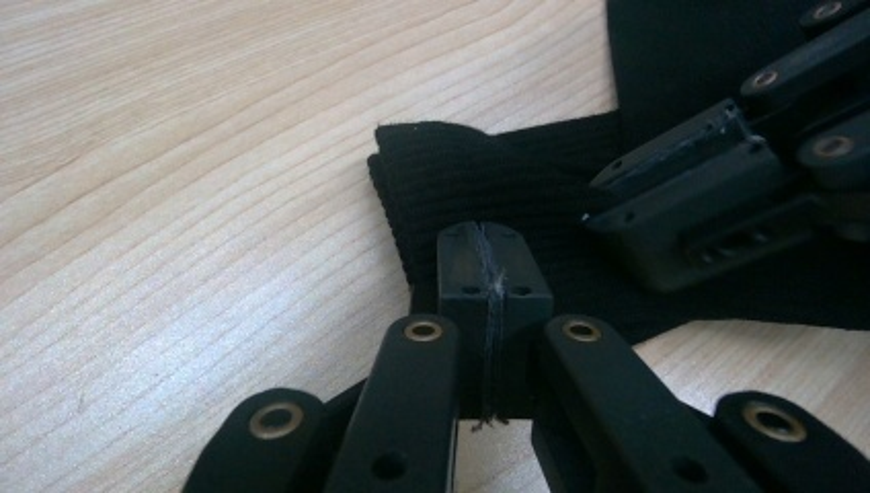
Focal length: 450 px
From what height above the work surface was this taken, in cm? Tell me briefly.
It's 11.7 centimetres up.
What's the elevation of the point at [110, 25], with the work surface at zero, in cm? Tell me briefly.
Its height is 0.0 centimetres.
